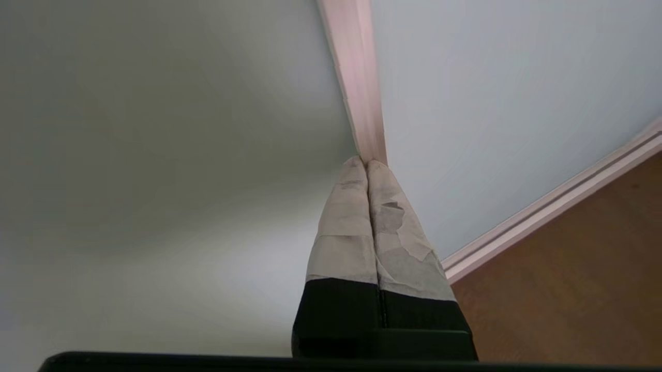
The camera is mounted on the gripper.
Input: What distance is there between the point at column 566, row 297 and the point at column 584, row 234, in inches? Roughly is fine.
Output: Around 8 in.
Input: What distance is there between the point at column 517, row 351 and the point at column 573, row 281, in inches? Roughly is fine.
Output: Around 10 in.
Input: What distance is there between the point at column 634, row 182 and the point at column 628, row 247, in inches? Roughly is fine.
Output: Around 8 in.
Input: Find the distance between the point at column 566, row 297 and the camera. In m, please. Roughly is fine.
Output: Around 0.85 m.
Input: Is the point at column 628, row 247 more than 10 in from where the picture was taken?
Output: Yes.
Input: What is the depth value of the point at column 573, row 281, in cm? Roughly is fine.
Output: Around 87 cm.
